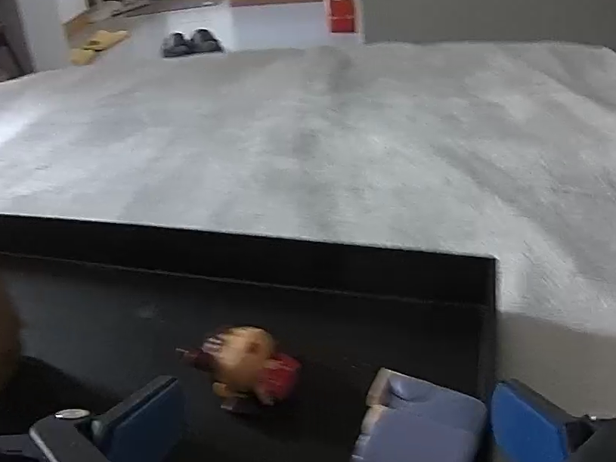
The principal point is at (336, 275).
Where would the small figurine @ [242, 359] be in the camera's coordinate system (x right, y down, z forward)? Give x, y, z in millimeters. (-44, 52, 246)
